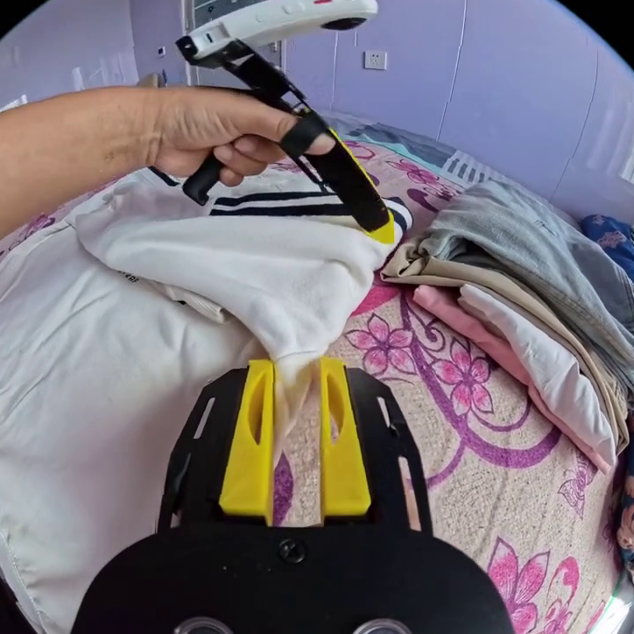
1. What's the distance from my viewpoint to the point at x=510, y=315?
7.2 inches
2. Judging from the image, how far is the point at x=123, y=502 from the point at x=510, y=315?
13.4 inches
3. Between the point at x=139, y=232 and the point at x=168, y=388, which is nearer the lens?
The point at x=168, y=388
